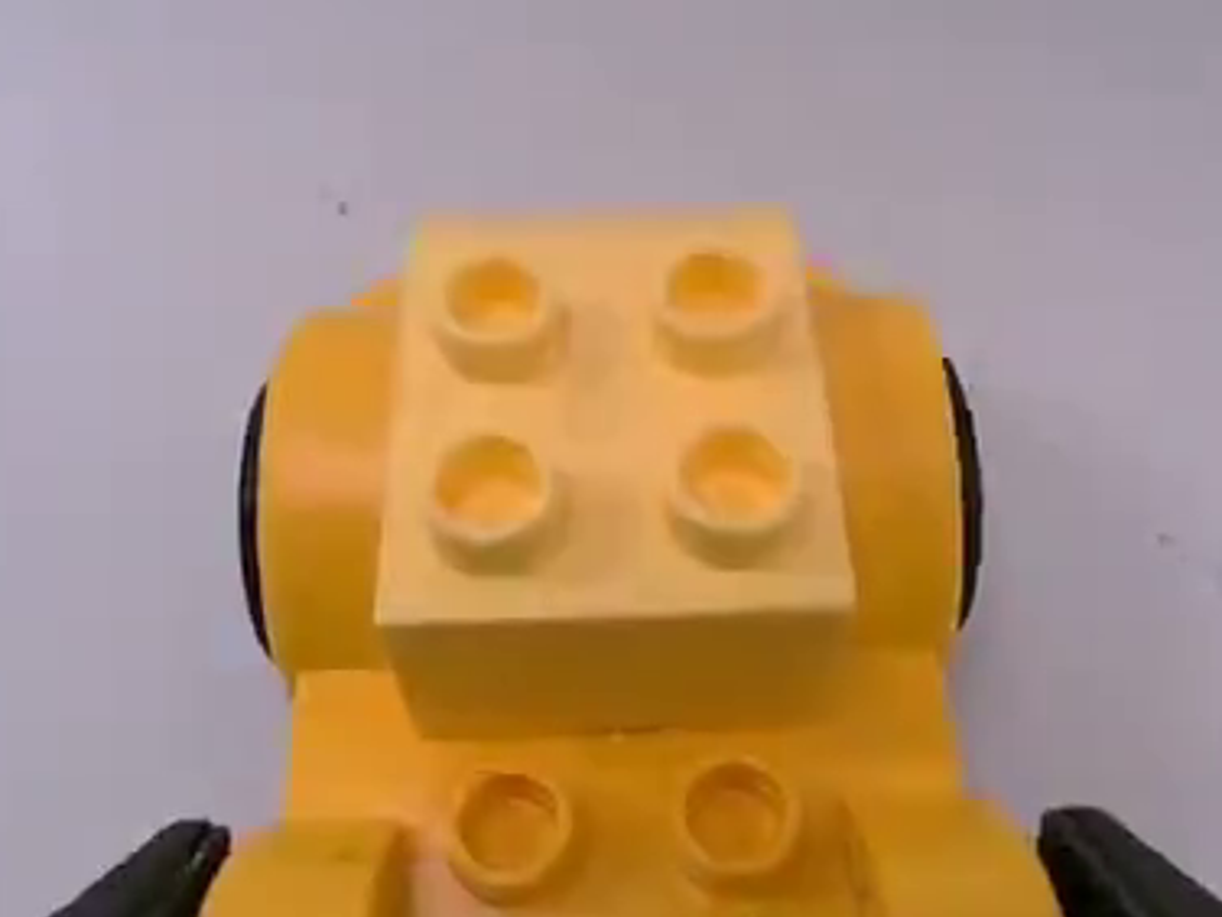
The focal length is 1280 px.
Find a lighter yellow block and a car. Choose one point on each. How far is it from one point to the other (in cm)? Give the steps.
Lighter yellow block: pixel (609, 411), depth ≈ 8.7 cm
Car: pixel (628, 772), depth ≈ 8.6 cm
Gap across the image ≈ 2.4 cm
Depth gap = 8.7 − 8.6 = 0.1 cm
Straight-line distance = √(gap across the image² + depth gap²) = √(2.4² + 0.1²) = 2.4 cm
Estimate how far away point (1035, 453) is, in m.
0.137
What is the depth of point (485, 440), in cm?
8.4
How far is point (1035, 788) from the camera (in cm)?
11.6
